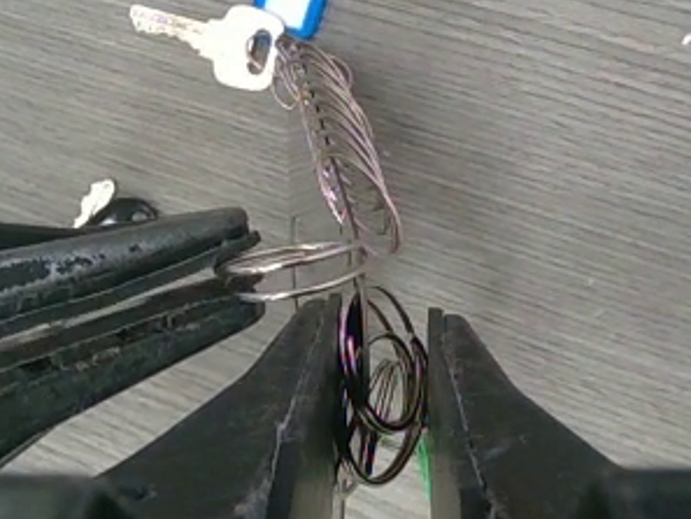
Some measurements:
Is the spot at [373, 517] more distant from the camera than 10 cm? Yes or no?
yes
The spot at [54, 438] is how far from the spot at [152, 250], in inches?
I get 7.2 in.
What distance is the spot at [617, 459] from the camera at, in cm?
It's about 25.0 cm away.
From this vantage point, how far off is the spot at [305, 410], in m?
0.099 m from the camera.
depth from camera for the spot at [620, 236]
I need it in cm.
The spot at [620, 236] sits about 25.0 cm away.
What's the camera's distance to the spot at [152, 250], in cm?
It's 13.1 cm away.
